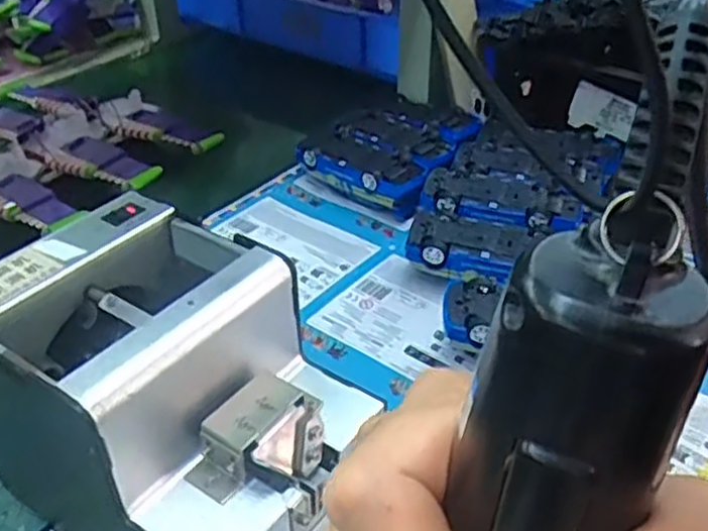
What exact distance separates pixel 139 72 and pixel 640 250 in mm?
1165

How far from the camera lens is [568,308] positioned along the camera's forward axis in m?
0.118

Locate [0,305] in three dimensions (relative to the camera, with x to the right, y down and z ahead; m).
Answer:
(-0.162, 0.018, 0.338)

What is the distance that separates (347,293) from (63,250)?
9.80 inches

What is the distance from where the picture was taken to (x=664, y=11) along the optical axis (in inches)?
26.59

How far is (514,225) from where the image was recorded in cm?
56.8

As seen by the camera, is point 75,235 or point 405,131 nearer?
point 75,235

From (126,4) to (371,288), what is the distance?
74.4 centimetres

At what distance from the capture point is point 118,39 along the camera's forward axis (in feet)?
3.411

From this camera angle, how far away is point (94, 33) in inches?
42.66

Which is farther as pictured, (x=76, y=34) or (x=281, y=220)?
(x=76, y=34)

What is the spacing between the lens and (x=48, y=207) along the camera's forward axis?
0.642 meters

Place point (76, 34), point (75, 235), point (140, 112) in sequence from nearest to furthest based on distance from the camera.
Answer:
point (75, 235) → point (140, 112) → point (76, 34)

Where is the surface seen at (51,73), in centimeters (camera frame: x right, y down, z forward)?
(-40.0, -25.5, 98.1)

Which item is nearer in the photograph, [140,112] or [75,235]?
[75,235]

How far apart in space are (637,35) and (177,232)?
0.496 metres

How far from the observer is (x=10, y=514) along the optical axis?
41.4cm

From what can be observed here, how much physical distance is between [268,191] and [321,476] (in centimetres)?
39.2

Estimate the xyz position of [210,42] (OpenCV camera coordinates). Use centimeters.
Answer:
(-20.6, -31.9, 106.0)

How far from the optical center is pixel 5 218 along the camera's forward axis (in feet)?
2.095

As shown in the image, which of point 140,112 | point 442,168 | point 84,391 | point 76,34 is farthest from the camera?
point 76,34

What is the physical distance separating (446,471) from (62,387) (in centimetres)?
19.3

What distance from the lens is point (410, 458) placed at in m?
0.150
